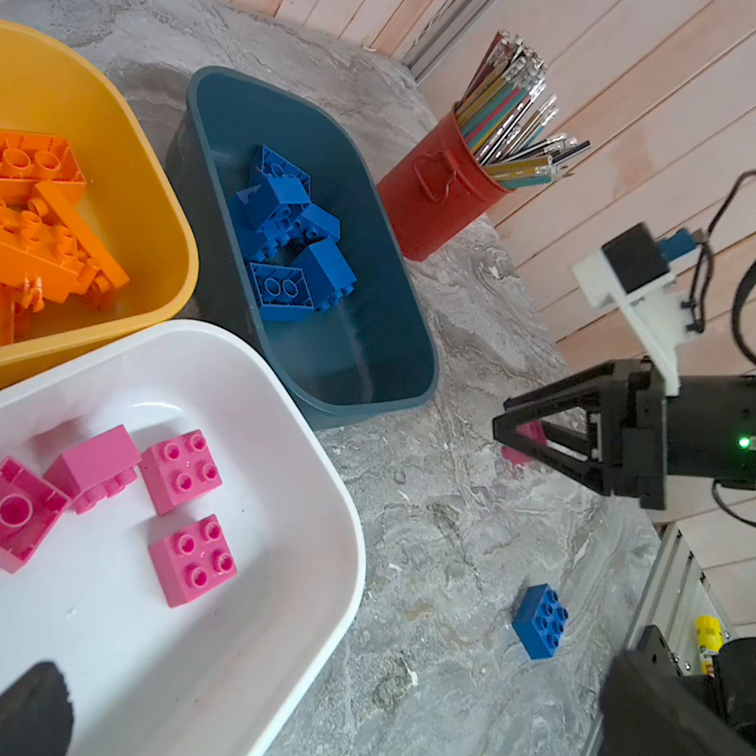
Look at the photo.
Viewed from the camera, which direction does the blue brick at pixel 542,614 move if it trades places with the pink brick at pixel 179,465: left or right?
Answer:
Left.
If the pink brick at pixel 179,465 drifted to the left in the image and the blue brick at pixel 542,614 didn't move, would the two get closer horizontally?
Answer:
No.
